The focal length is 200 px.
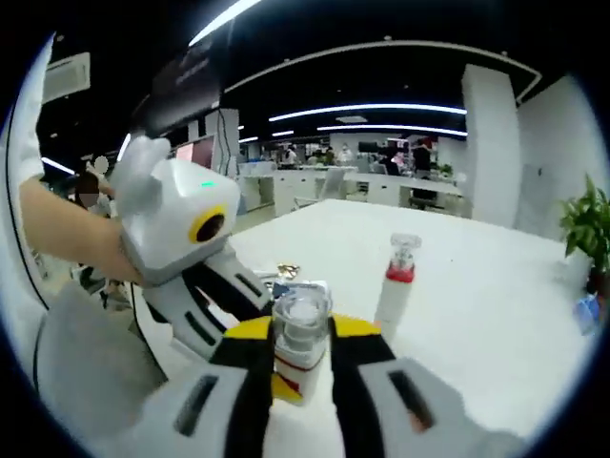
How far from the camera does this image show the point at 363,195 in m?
4.113

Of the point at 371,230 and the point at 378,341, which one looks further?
the point at 371,230

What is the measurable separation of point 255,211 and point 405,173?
10.413 ft

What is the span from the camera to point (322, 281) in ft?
1.378

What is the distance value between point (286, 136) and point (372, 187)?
4.131m

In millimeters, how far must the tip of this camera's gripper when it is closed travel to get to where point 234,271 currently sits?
74

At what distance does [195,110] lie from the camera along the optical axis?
466 mm

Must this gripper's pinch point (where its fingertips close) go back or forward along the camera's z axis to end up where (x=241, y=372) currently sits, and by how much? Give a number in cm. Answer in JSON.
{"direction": "back", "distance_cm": 7.2}

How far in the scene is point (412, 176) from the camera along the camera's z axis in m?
3.364

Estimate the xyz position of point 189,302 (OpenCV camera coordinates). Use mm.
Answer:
(-80, 53, 117)

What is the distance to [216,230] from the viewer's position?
0.431 ft

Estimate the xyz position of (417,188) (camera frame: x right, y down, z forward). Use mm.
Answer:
(1303, -448, 1974)

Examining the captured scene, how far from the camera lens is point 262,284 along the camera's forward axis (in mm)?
163

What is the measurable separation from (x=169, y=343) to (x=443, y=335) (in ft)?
1.483

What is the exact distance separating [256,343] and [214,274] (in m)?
0.078

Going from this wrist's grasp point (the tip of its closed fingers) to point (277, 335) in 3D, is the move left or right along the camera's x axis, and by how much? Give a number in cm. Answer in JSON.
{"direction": "left", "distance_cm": 2.6}

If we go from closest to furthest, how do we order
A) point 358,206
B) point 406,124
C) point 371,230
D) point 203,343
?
point 203,343 < point 371,230 < point 358,206 < point 406,124

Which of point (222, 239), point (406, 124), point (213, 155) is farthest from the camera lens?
point (406, 124)

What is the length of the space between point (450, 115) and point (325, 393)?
247.59 inches

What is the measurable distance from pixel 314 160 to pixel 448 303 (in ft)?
17.691

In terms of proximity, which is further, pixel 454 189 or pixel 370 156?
pixel 370 156

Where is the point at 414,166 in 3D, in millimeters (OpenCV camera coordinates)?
(2272, -1257, 3509)

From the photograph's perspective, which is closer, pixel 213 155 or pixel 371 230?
pixel 213 155

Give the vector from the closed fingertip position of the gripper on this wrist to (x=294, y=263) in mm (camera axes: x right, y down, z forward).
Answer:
(-32, 36, 374)

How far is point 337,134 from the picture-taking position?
5472 millimetres

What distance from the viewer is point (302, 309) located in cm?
10.3

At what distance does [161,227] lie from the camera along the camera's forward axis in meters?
0.090
